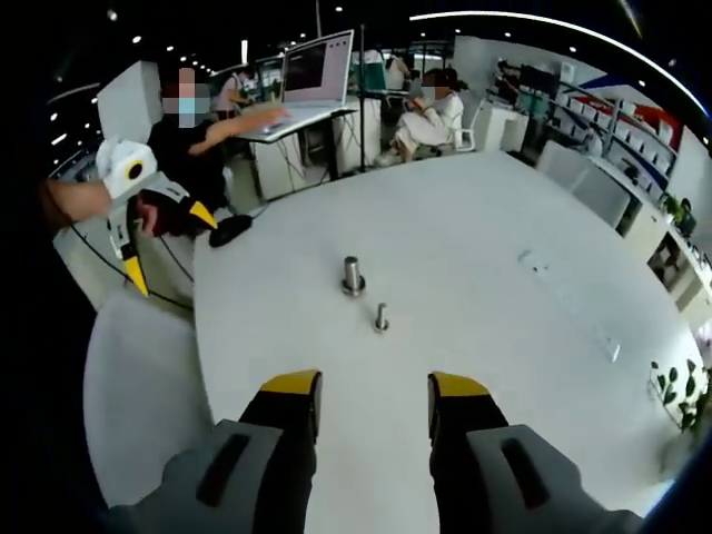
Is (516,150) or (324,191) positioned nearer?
(324,191)

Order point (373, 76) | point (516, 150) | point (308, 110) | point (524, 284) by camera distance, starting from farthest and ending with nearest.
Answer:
point (516, 150)
point (373, 76)
point (308, 110)
point (524, 284)

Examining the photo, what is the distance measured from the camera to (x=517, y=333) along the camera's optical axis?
0.964ft

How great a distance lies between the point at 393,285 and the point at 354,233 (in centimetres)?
14.2

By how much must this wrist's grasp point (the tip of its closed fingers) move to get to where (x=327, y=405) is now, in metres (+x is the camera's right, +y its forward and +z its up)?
(-0.048, 0.120, -0.095)

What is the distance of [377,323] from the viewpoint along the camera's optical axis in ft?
0.996

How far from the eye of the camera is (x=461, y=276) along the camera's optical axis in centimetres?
36.9

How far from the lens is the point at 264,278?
0.377 m

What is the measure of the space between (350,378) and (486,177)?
68.0cm

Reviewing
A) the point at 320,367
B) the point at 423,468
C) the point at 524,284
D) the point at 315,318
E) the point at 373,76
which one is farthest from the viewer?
the point at 373,76

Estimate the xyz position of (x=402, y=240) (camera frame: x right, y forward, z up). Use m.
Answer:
(0.068, 0.428, 0.058)

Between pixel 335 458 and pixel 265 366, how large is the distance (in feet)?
0.489

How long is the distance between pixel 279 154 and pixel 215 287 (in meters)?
1.623

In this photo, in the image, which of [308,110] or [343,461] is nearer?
[343,461]

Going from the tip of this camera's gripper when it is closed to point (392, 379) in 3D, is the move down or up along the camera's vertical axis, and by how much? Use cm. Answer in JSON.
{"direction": "down", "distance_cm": 6.9}

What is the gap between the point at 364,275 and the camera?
0.375 metres

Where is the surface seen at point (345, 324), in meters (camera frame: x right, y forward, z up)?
(-0.027, 0.319, -0.072)

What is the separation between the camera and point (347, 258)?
307 mm

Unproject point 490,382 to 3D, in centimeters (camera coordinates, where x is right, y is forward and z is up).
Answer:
(16.2, 25.2, -14.2)

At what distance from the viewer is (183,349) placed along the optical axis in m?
0.280

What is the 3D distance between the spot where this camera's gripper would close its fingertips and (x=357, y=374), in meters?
0.160

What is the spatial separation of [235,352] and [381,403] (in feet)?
0.694

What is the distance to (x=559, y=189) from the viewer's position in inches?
24.68

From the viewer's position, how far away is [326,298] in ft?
1.142

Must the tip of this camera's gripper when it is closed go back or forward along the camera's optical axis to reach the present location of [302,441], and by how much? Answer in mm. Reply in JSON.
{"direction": "back", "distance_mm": 61}

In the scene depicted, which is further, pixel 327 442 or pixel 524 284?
pixel 524 284

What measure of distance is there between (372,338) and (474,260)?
0.765 feet
